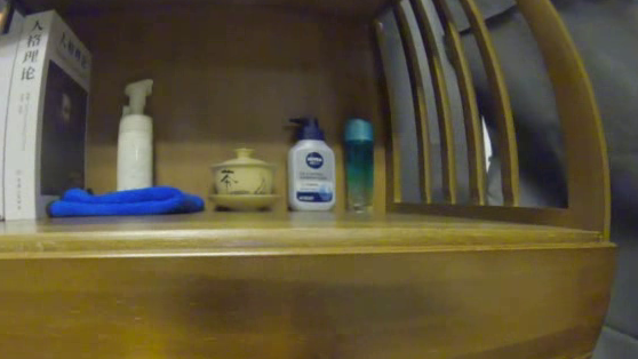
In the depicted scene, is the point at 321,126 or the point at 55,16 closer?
the point at 55,16

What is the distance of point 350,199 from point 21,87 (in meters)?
0.434

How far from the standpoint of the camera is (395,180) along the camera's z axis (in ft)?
1.740

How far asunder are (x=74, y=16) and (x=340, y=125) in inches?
17.98

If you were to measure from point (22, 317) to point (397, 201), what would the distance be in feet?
1.581

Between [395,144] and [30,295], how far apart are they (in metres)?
0.497

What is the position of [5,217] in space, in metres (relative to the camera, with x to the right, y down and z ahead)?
(-0.289, 0.025, 0.252)

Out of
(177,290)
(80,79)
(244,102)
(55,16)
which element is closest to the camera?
(177,290)

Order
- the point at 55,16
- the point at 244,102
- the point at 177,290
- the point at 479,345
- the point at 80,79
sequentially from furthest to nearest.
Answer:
the point at 244,102 → the point at 80,79 → the point at 55,16 → the point at 479,345 → the point at 177,290

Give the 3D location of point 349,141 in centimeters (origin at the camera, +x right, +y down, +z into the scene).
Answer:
(4.4, -6.2, 51.1)

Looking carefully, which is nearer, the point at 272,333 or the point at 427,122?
the point at 272,333

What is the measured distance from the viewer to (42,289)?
4.02 inches

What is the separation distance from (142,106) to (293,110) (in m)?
0.205

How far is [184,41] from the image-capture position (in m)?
0.485

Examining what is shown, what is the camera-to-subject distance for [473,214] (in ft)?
1.183

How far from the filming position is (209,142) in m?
0.476

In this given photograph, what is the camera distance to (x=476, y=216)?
1.168ft

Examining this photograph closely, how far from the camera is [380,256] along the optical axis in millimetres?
143

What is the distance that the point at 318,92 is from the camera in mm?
535

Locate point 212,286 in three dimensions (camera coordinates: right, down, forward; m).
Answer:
(-0.038, 0.044, 0.123)

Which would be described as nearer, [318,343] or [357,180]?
[318,343]

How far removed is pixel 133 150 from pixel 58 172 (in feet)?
0.322

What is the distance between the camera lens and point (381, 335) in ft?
0.461
